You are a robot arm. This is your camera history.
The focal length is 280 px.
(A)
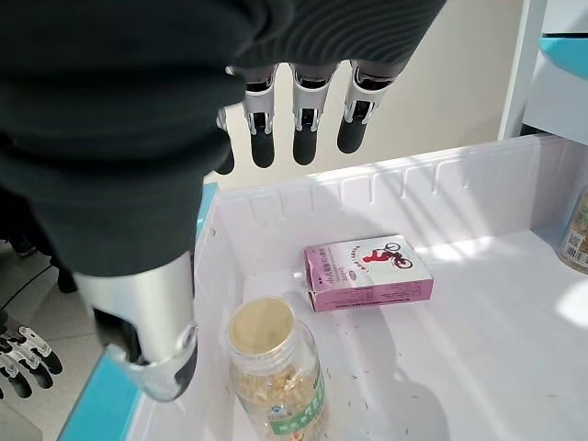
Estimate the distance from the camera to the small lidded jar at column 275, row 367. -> about 147 mm
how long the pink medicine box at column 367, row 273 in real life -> about 112 mm
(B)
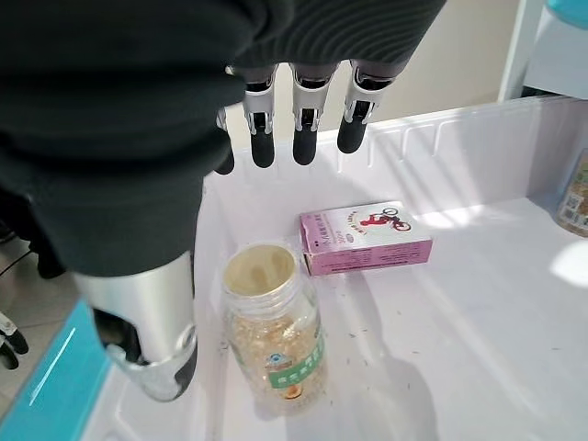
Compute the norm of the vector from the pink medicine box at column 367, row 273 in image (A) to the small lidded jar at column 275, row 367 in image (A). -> about 150 mm
